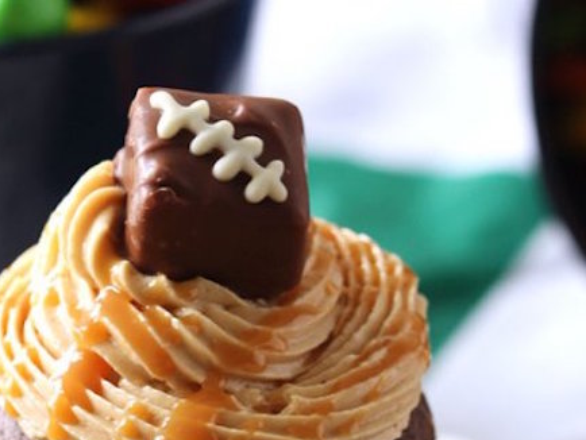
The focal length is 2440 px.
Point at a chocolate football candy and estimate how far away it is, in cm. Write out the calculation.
Position in the image: (215, 188)
Edges: (150, 88), (282, 290)
Size in the image = √((282 − 150)² + (290 − 88)²) = 241 px
Actual size ≈ 3.4 cm
Depth = focal length × actual size ÷ size in the image = 2440 × 3.4 ÷ 241 = 34.4 cm
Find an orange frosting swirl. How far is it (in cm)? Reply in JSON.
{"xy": [201, 361], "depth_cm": 34.5}
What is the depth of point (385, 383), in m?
0.351
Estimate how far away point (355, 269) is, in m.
0.371
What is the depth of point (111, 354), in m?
0.345
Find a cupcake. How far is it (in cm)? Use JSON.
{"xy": [196, 433], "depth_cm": 33.9}
